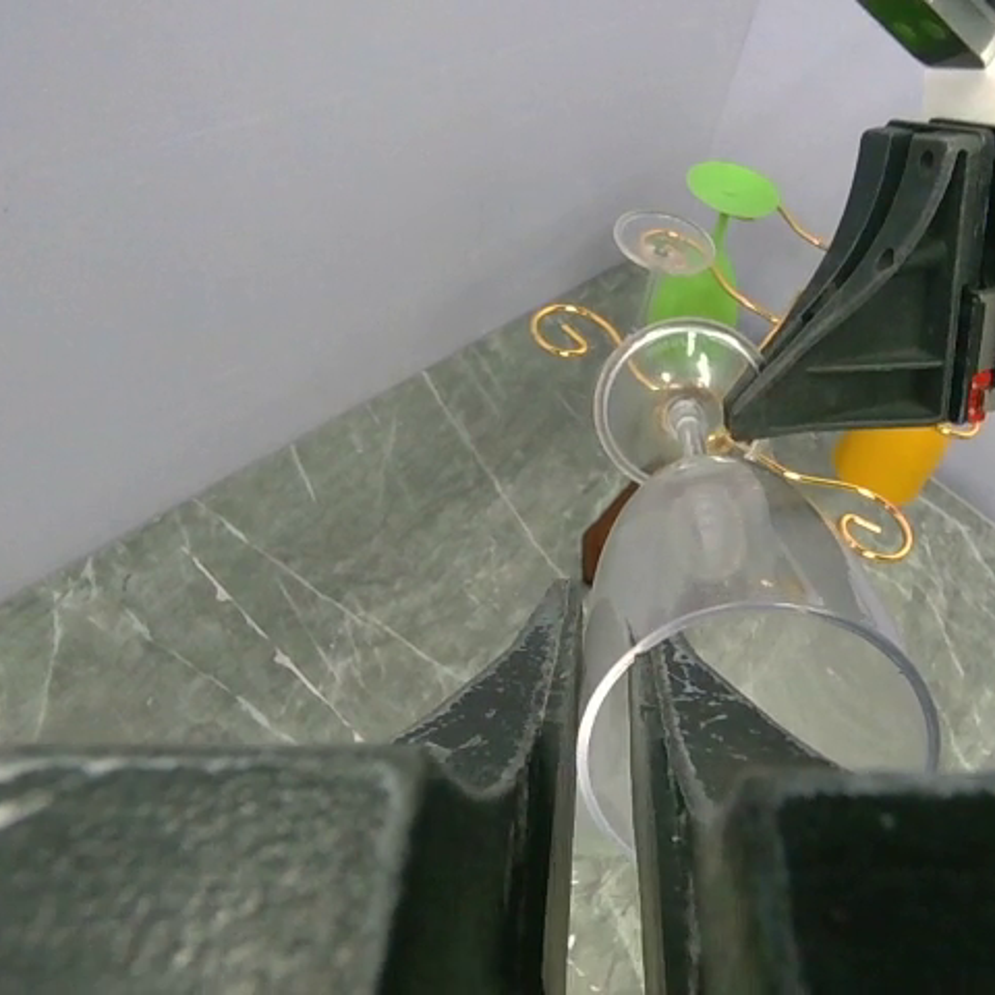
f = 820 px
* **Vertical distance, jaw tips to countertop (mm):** 461
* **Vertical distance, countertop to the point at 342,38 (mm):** 331
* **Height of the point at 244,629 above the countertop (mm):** 0
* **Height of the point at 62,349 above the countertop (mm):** 185
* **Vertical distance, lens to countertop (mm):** 589
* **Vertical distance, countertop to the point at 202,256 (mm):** 214
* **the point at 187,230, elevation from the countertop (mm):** 236
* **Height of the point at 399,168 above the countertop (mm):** 226
